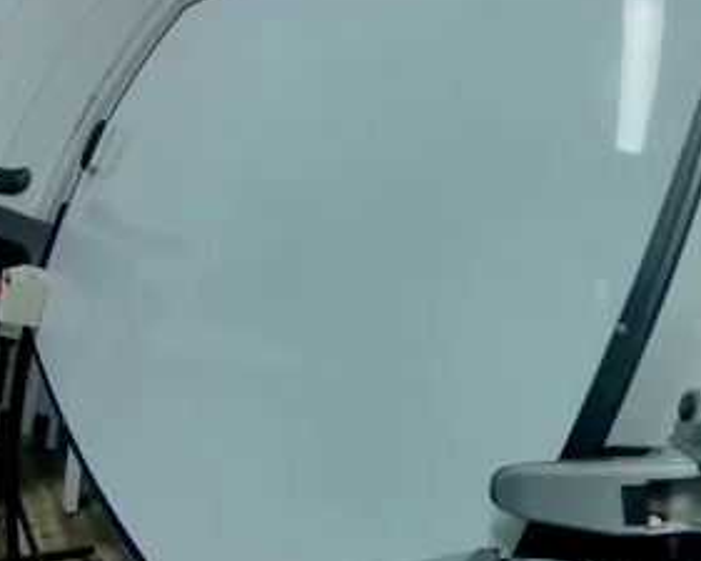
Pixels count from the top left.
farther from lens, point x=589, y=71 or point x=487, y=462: point x=589, y=71
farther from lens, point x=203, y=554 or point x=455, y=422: point x=203, y=554
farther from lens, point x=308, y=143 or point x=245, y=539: point x=308, y=143
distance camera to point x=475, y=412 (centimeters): 24.1
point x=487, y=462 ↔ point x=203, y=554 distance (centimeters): 34.3
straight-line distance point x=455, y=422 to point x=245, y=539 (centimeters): 25.1
